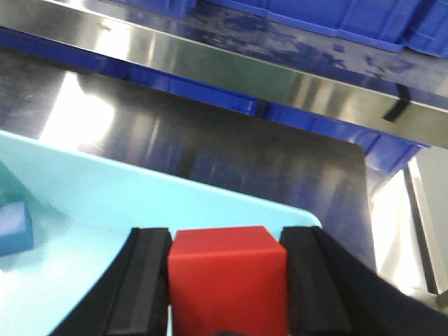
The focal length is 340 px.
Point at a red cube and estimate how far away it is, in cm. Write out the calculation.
Location: (227, 272)
Opposite edges: (169, 282), (285, 280)
Size in pixels = sqrt((285 - 169)^2 + (282 - 280)^2) = 116 px
Real size: about 3.3 cm
Depth = focal length * real size / size in pixels = 340 * 3.3 / 116 = 9.7 cm
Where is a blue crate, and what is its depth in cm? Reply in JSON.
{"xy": [389, 152], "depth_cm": 104.5}
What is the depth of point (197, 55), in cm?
46.8
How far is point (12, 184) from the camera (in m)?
0.34
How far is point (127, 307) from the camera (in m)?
0.08
